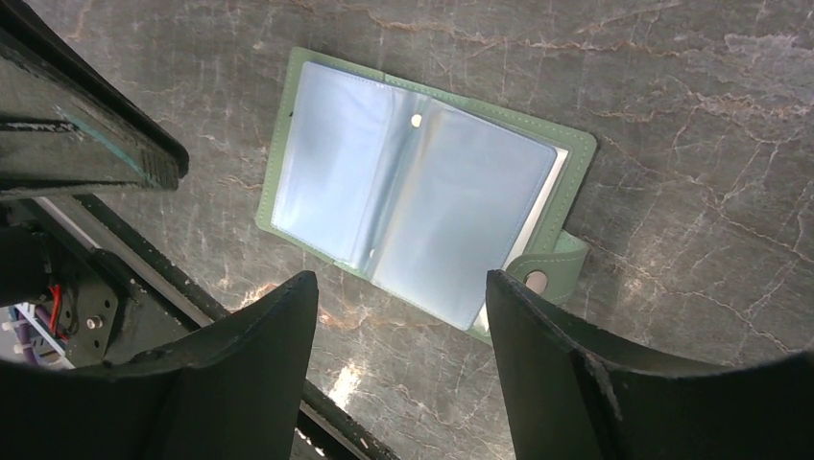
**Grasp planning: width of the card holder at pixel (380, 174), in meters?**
0.10 meters

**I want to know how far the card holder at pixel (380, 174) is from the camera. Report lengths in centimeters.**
20 centimeters

